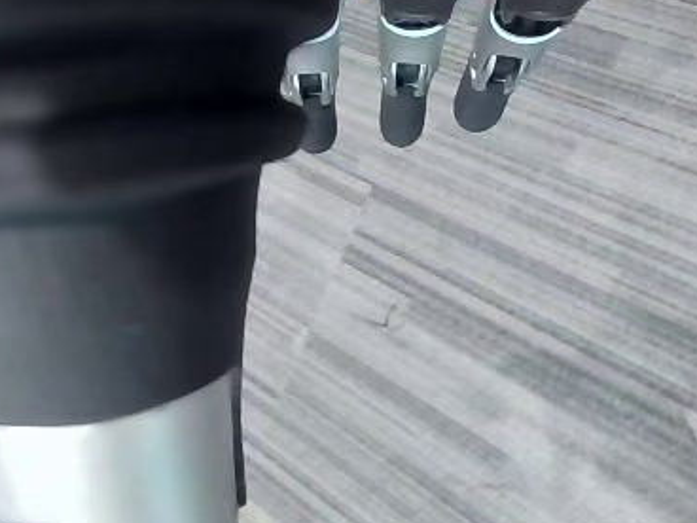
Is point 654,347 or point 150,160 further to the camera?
point 654,347

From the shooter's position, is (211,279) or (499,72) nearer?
(211,279)

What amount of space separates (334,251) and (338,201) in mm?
63

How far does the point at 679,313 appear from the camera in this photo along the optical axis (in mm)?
567

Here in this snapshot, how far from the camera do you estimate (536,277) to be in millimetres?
622

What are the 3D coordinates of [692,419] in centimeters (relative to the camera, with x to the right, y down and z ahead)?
(32.8, 15.1, 55.9)

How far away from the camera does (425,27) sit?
142mm

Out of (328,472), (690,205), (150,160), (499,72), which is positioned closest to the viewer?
(150,160)

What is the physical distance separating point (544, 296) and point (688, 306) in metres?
0.130

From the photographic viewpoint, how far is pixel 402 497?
68.1cm

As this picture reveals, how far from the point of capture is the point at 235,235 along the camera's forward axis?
6.3 centimetres

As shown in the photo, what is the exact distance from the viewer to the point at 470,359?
0.650 m

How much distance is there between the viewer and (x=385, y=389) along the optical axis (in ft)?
2.279

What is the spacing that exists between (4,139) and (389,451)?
693 millimetres

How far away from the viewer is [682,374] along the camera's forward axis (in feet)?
1.848

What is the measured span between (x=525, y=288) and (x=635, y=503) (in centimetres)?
23.5

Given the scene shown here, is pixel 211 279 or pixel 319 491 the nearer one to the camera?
pixel 211 279

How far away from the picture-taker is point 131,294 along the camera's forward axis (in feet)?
0.175

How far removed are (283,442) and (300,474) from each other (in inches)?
1.83

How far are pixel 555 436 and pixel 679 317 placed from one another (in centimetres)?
17.0

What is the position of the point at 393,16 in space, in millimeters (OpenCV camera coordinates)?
(11, -58, 137)

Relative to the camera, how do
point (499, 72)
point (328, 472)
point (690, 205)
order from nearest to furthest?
point (499, 72)
point (690, 205)
point (328, 472)

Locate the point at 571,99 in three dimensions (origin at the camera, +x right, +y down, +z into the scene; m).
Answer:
(0.232, -0.170, 0.610)
